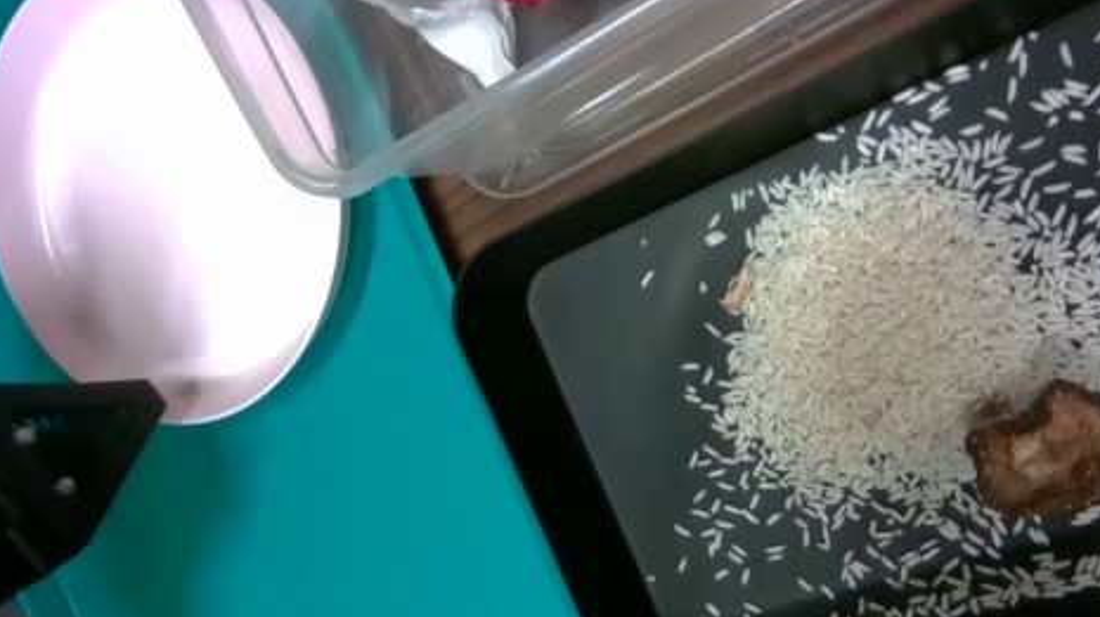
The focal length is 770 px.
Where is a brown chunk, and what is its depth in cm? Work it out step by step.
Pixel: (1058, 452)
Edge pixels: (1041, 395), (1078, 508)
Size in pixels = sqrt((1078 - 1041)^2 + (508 - 395)^2) = 119 px
Actual size: about 3.4 cm
Depth = focal length * actual size / size in pixels = 770 * 3.4 / 119 = 22.0 cm
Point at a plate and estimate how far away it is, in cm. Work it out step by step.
Pixel: (169, 254)
Edge pixels: (2, 36), (278, 382)
Size in pixels = sqrt((278 - 2)^2 + (382 - 36)^2) = 443 px
Actual size: about 18.3 cm
Depth = focal length * actual size / size in pixels = 770 * 18.3 / 443 = 31.8 cm
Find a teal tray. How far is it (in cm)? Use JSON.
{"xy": [315, 547], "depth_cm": 34.3}
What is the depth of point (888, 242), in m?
0.240
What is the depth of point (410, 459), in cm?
31.7
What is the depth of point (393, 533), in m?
0.328
